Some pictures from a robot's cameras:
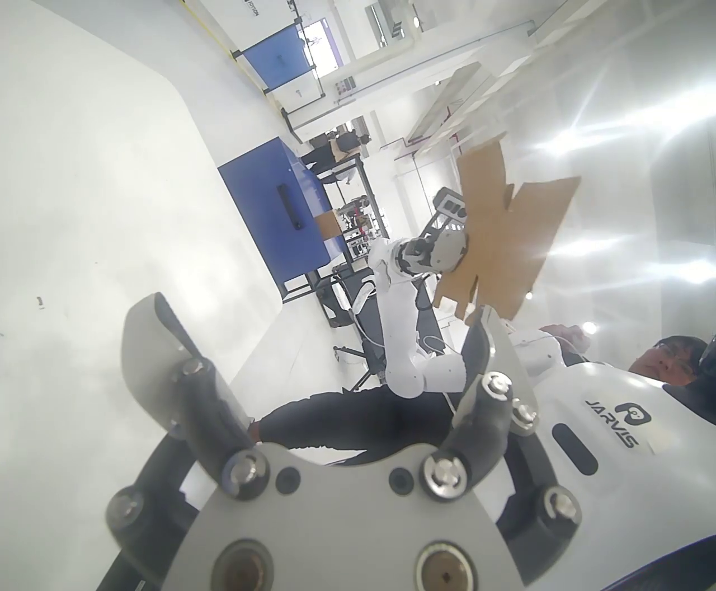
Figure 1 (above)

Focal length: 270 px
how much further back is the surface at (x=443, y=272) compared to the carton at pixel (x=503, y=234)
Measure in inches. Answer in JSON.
{"value_in": 3.9}
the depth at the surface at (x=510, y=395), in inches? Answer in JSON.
{"value_in": 3.0}
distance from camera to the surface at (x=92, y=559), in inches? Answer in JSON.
{"value_in": 6.9}
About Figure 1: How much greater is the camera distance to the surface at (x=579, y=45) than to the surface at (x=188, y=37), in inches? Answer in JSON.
{"value_in": 61.4}
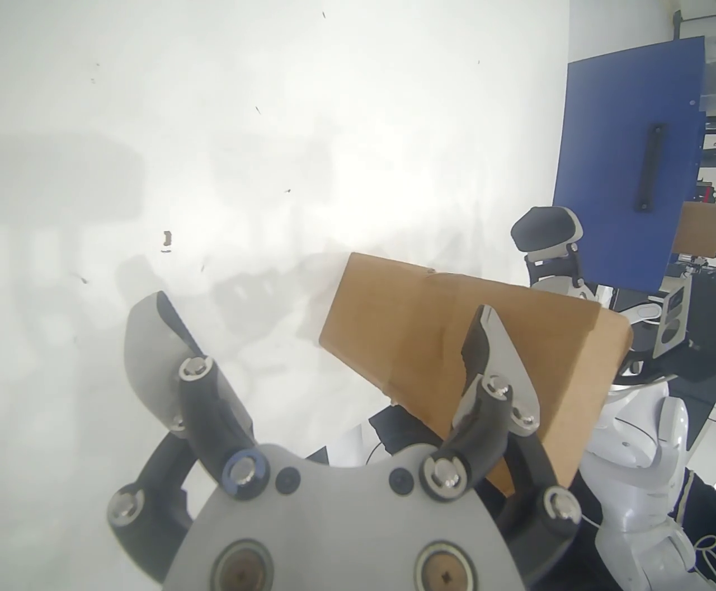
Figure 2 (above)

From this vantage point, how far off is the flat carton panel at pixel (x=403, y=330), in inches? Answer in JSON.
{"value_in": 6.5}
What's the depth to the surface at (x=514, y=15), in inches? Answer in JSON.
{"value_in": 10.1}
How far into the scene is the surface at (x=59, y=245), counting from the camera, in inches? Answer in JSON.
{"value_in": 4.6}
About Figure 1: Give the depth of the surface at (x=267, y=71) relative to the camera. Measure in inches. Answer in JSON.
{"value_in": 164.8}
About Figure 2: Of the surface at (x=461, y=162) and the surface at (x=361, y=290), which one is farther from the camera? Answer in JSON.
{"value": "surface at (x=461, y=162)"}
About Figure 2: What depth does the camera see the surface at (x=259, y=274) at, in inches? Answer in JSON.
{"value_in": 7.0}
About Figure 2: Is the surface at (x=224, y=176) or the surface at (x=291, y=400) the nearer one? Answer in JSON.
{"value": "surface at (x=224, y=176)"}
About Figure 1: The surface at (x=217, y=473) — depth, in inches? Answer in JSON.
{"value_in": 2.4}
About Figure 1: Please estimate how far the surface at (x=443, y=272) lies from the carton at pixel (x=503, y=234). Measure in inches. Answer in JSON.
{"value_in": 4.2}
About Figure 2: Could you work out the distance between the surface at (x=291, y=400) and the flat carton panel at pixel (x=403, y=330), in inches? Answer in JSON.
{"value_in": 4.6}
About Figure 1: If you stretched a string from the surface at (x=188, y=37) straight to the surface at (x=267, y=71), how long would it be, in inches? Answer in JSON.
{"value_in": 81.3}
